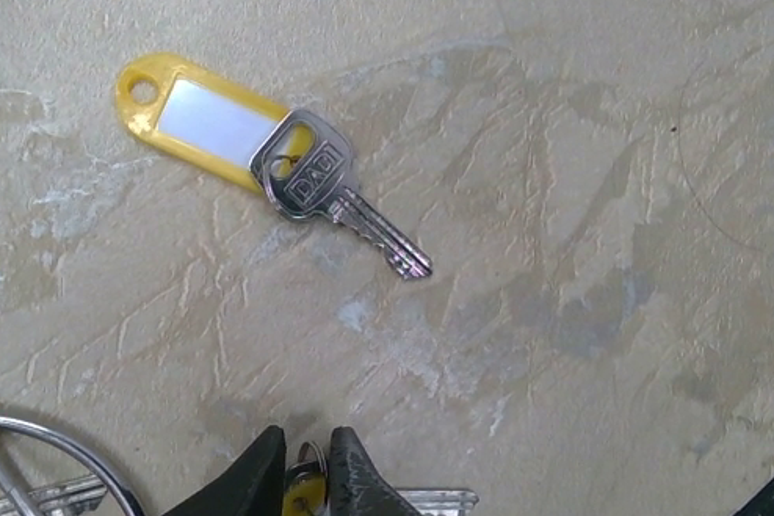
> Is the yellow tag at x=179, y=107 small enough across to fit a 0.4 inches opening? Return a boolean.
False
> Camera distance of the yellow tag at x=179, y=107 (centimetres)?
About 14.3 centimetres
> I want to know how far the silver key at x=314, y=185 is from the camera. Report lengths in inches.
About 5.8 inches
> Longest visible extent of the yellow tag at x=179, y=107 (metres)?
About 0.036 metres
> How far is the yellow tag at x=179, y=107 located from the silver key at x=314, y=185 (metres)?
About 0.036 metres
